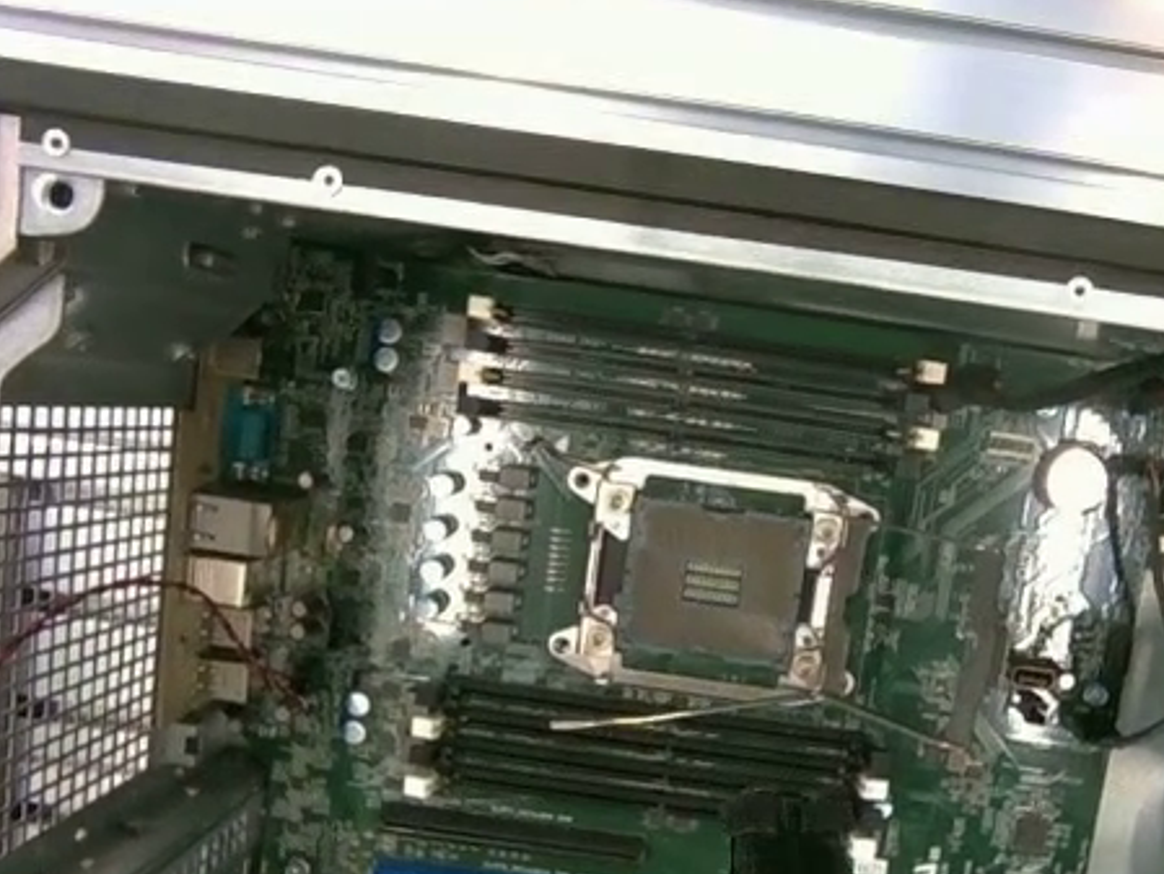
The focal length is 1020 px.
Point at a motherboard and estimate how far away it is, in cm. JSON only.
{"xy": [584, 561], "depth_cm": 33.9}
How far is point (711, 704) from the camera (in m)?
0.342
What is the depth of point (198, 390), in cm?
30.6
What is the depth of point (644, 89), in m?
0.344
